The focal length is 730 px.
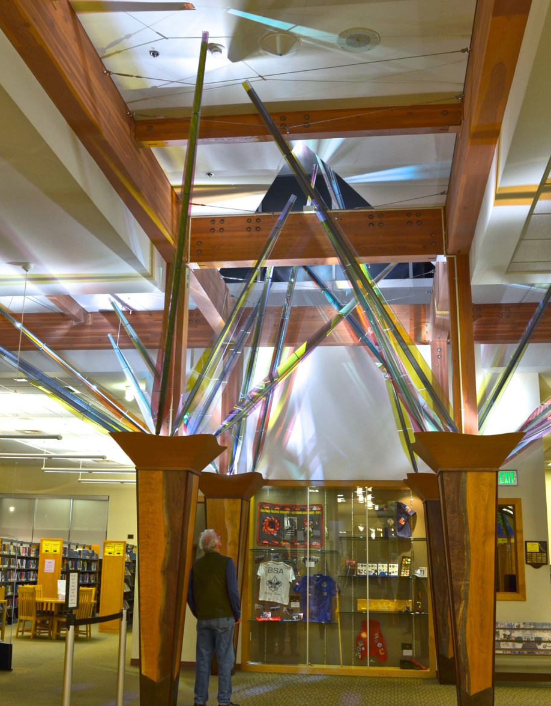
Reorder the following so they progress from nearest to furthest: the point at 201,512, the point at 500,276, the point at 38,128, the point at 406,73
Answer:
the point at 38,128, the point at 406,73, the point at 500,276, the point at 201,512

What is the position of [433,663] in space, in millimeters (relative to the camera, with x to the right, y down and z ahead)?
(1750, 3440, 8079)

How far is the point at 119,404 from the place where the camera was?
6556 mm

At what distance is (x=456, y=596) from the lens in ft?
18.2

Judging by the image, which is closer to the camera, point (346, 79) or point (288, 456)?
point (346, 79)

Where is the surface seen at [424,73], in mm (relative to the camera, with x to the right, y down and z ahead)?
(1103, -2068, 5347)

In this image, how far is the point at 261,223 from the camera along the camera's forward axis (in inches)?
298

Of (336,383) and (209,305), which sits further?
(336,383)

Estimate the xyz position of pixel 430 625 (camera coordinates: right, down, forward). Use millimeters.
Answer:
(1754, 3084, 8248)

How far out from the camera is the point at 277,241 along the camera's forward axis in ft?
24.2

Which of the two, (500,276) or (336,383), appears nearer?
(500,276)

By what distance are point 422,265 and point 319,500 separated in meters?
3.22

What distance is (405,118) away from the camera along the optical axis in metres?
5.70

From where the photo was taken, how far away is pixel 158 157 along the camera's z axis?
673cm

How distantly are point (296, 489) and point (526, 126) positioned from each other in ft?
19.6

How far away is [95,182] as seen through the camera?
18.0ft

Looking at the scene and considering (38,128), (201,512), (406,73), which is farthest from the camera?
(201,512)

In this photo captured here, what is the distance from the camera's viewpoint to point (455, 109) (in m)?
5.66

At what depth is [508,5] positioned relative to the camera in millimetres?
3903

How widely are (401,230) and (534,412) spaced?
220 cm

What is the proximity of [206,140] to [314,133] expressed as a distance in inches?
35.1

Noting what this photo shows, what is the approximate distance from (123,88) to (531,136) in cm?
309

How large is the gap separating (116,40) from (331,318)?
384cm
